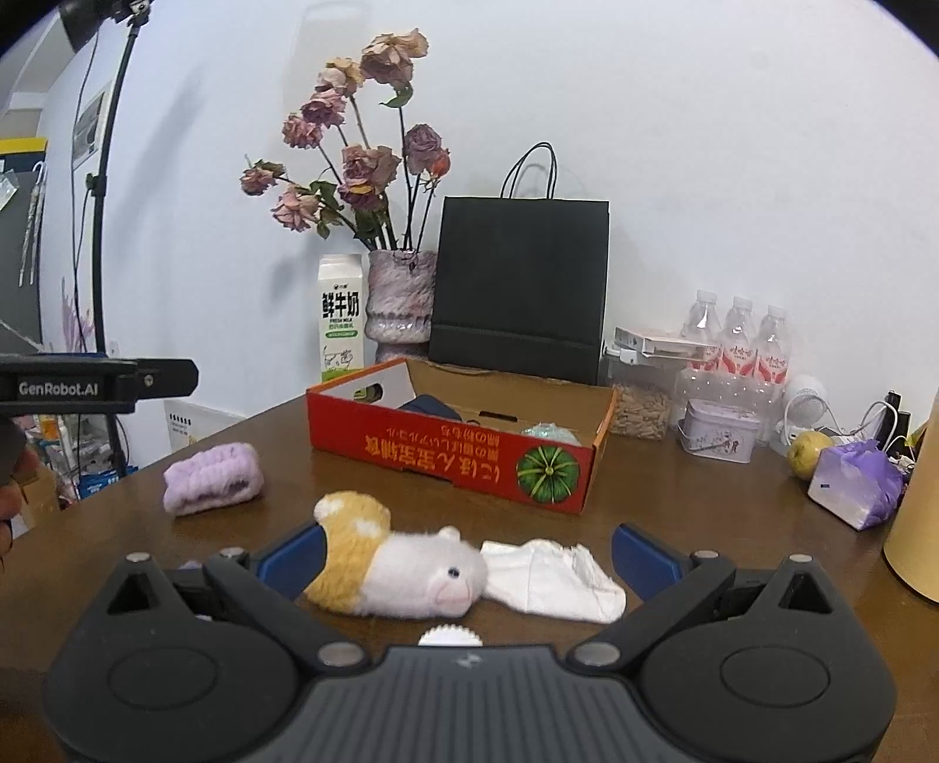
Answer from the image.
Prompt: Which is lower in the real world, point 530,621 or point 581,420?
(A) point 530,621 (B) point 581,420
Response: (A)

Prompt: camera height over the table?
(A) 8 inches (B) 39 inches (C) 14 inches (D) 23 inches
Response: (A)

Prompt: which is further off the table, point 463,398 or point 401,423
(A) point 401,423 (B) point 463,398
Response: (A)

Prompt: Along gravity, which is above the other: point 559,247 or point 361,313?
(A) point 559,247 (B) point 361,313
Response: (A)

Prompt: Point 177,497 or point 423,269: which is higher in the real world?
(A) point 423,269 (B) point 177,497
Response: (A)

